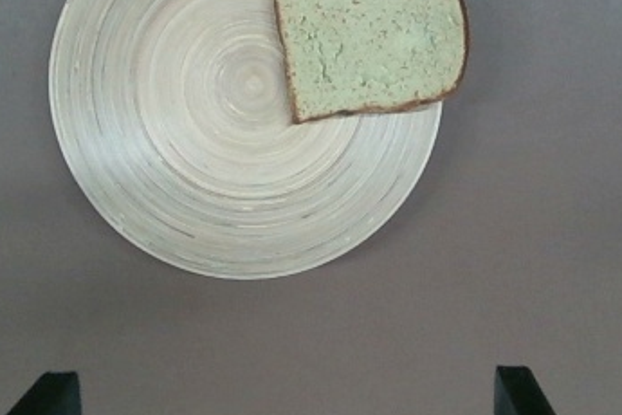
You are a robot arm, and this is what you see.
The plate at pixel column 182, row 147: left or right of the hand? I'm going with left.
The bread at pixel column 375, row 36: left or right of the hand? I'm going with right.
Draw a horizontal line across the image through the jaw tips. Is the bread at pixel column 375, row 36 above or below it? In the image, the bread at pixel column 375, row 36 is above the jaw tips.
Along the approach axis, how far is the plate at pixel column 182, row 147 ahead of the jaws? Roughly 402mm.
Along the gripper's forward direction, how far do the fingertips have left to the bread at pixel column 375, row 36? 364mm along the approach axis.
